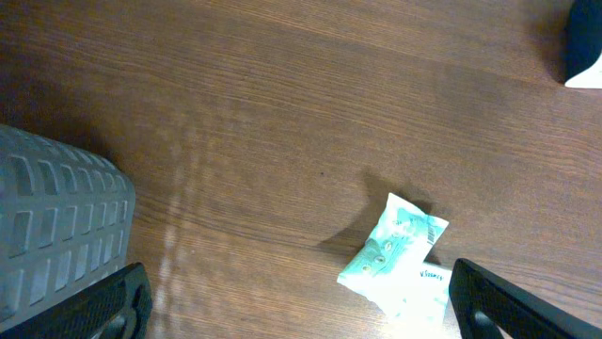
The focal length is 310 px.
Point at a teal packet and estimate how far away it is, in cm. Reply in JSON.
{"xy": [381, 273], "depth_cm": 33.6}
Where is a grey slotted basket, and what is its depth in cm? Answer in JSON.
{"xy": [68, 196], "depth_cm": 22.4}
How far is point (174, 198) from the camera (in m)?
0.368
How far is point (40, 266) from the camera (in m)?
0.203
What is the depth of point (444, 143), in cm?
39.1
